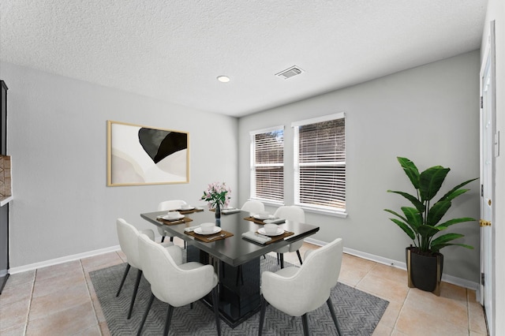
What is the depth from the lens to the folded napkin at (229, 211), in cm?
293.7
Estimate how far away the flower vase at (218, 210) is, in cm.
239.1
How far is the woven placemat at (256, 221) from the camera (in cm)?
247.7
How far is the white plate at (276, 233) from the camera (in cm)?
191.1
